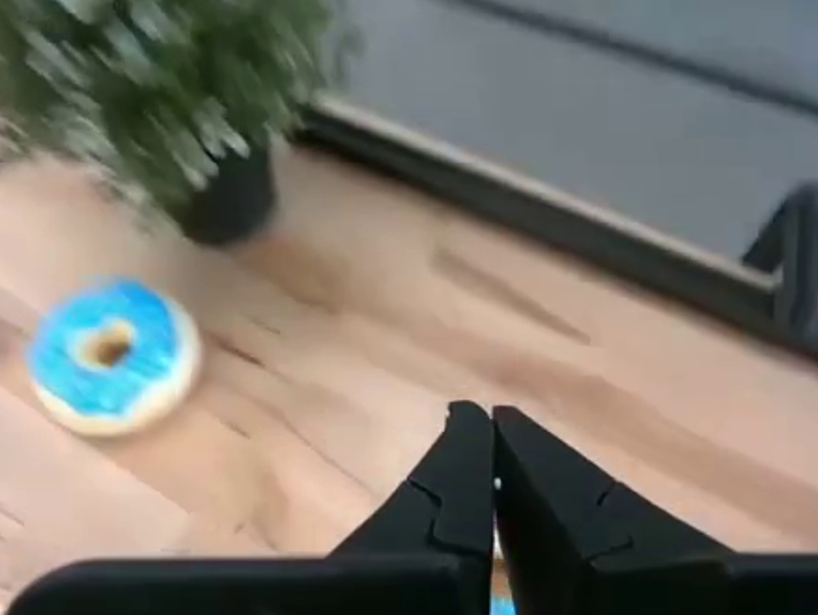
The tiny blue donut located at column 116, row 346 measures 8.0 centimeters across.
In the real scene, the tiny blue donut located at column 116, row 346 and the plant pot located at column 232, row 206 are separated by 9.6 centimeters, point to point.
